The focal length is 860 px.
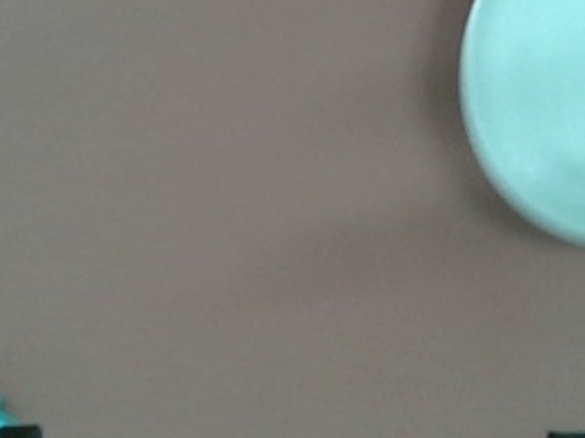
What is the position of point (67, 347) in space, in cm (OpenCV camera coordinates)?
(-11.9, 6.8, 47.7)

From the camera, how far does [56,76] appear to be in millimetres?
426

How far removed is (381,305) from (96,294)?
0.499 feet

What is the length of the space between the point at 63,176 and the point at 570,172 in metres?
0.263

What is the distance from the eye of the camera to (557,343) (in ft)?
1.611

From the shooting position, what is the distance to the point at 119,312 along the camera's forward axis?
0.471 metres

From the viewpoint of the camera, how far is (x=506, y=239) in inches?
18.38

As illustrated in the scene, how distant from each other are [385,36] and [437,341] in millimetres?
175

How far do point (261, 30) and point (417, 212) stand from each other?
127 millimetres

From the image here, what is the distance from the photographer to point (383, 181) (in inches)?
17.81

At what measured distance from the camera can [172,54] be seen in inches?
16.71

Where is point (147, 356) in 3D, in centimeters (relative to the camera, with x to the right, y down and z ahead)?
(-7.7, 7.4, 48.1)

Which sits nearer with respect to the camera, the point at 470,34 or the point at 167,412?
the point at 470,34

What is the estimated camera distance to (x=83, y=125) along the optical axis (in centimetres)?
43.5

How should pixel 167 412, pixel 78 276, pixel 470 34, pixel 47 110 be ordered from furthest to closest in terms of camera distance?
pixel 167 412
pixel 78 276
pixel 47 110
pixel 470 34

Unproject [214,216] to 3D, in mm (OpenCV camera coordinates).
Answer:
(-40, -2, 455)

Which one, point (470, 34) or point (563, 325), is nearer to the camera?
point (470, 34)

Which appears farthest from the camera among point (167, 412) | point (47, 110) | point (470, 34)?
point (167, 412)

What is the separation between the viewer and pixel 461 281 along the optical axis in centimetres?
47.4

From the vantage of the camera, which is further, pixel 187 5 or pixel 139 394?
pixel 139 394

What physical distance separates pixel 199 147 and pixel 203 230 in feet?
0.147

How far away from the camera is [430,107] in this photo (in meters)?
0.439

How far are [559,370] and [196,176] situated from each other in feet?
0.775
